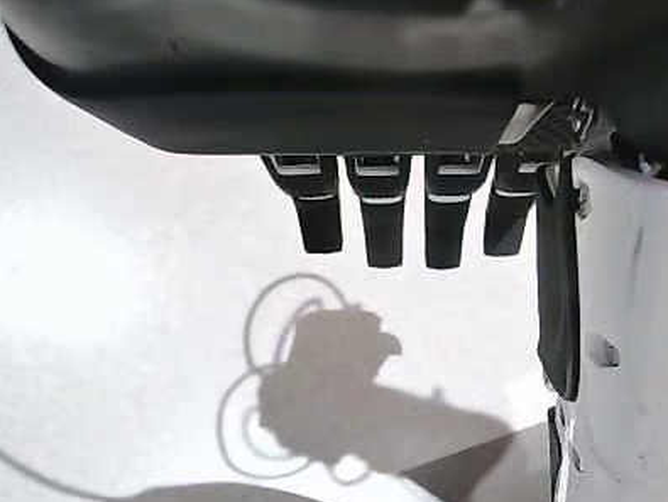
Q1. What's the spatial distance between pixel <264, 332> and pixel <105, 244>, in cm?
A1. 16 cm

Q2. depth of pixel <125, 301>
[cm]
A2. 50 cm

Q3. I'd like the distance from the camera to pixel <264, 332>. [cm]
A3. 50 cm

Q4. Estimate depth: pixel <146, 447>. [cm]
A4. 46 cm

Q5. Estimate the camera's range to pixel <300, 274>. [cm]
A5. 52 cm

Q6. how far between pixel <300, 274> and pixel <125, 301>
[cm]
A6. 15 cm

